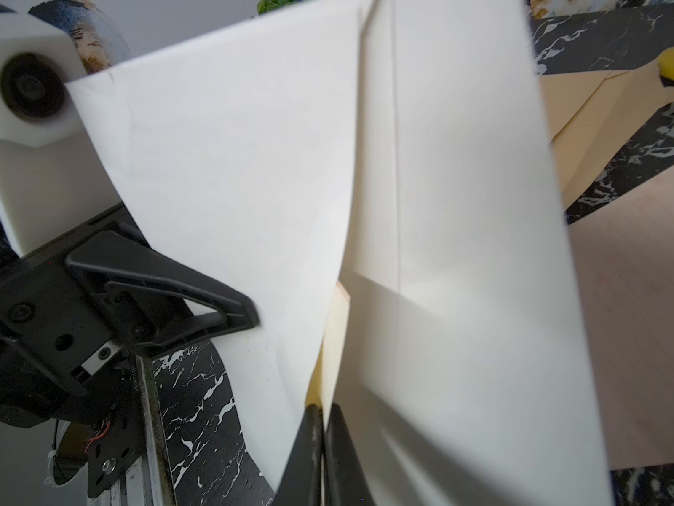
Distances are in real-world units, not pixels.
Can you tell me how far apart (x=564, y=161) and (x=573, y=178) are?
0.023 m

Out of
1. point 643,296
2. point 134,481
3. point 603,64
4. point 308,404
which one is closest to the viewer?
point 308,404

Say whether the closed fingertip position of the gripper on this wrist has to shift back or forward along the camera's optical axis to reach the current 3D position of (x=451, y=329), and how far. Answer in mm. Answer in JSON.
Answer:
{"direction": "back", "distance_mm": 25}

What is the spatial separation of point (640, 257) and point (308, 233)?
24.7 cm

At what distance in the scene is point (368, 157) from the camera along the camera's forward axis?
0.207ft

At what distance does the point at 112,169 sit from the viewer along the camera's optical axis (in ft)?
0.337

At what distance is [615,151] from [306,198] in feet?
1.025

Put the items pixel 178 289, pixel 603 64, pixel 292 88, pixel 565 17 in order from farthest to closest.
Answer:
pixel 565 17, pixel 603 64, pixel 178 289, pixel 292 88

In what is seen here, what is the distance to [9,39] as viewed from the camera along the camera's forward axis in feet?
0.262

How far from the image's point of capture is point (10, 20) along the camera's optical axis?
0.084m

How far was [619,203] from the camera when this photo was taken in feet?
0.692

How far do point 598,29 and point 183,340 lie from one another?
0.527 metres

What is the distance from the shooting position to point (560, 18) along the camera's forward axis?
1.302 feet

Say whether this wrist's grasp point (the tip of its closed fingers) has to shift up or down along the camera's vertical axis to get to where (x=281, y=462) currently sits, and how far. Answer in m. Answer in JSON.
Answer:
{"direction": "down", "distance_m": 0.067}

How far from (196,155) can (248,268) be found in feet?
0.127

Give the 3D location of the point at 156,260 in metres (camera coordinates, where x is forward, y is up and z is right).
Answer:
(0.112, -0.003, -0.074)

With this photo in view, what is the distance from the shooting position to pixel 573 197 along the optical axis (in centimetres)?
24.9

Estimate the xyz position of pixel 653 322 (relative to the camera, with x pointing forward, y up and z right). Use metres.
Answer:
(0.184, -0.040, 0.195)

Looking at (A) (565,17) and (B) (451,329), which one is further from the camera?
(A) (565,17)

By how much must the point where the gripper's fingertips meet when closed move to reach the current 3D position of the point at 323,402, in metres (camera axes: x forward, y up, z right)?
(-0.014, 0.011, 0.000)

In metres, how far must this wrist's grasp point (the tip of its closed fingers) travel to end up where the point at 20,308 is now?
0.118

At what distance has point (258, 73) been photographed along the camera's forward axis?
65 millimetres

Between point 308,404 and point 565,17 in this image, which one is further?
point 565,17

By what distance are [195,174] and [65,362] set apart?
10.4cm

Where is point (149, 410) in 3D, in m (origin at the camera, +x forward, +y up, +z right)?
(0.319, -0.172, -0.220)

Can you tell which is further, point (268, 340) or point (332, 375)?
point (268, 340)

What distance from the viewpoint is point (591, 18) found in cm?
37.1
